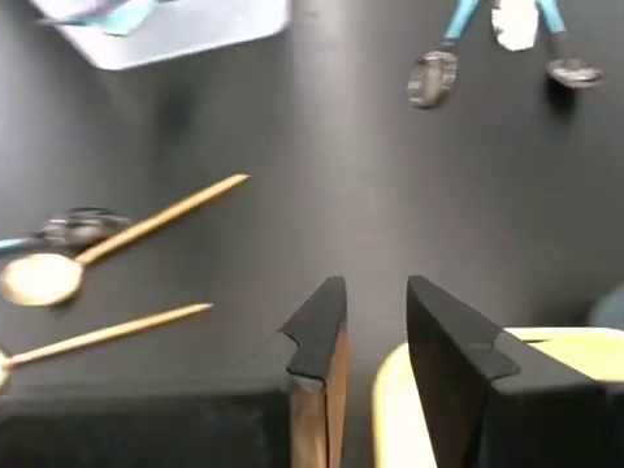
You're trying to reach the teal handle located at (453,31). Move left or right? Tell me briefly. Hmm, right.
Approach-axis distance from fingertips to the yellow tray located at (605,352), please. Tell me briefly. About 0.081 m along the axis.
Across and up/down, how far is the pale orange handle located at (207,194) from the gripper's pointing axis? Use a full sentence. It's 0.108 m left and 0.031 m down in the gripper's frame.
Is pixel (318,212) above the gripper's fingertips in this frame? Yes.
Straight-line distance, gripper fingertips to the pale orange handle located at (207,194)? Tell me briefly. Distance is 0.246 m.
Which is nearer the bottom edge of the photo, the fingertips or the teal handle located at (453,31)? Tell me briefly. The fingertips are nearer the bottom of the photo than the teal handle located at (453,31).
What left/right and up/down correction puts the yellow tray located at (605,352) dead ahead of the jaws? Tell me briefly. That's 0.126 m right and 0.075 m down.
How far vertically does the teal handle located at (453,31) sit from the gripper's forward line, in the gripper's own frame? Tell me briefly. Moving 0.093 m up aligns it.
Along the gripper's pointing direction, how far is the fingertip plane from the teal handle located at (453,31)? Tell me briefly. Roughly 0.331 m ahead of the tips.
